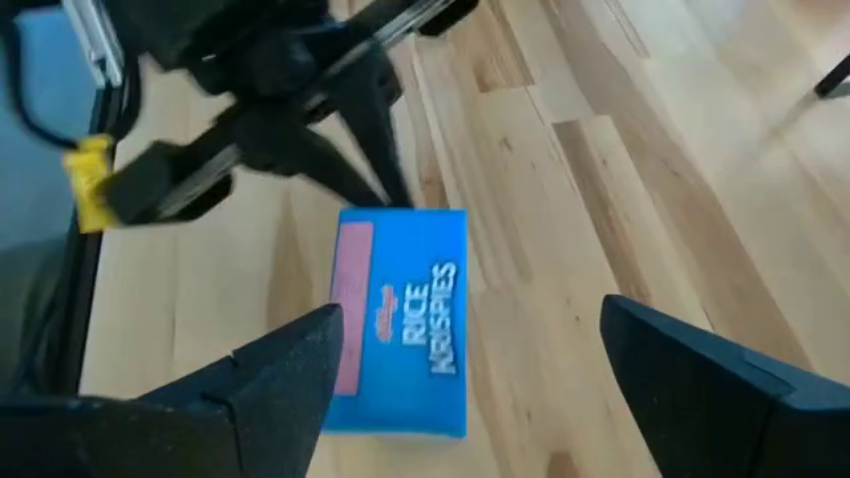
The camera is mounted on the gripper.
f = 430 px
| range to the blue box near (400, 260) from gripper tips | 0.047 m |
